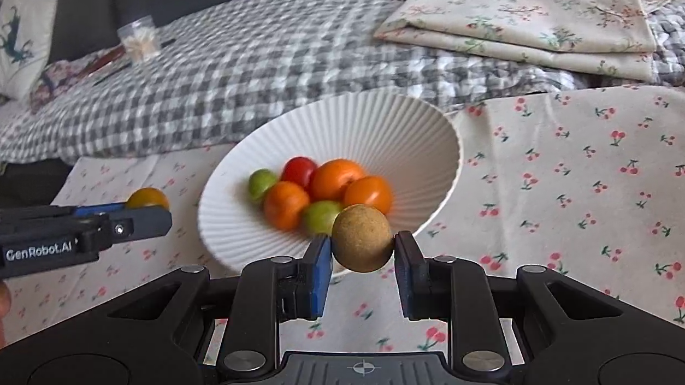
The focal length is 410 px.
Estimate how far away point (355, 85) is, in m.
0.42
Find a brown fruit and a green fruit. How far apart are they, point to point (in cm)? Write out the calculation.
Brown fruit: pixel (362, 245), depth ~ 12.7 cm
Green fruit: pixel (262, 179), depth ~ 32.4 cm
Offset in the image plane ~ 8.3 cm
Depth offset = 32.4 - 12.7 = 19.7 cm
Straight-line distance = sqrt(offset in the image plane**2 + depth offset**2) = sqrt(8.3**2 + 19.7**2) = 21.4 cm
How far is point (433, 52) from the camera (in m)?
0.42
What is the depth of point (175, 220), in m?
0.37
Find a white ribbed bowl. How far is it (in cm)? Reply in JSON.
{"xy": [402, 139], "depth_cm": 34.8}
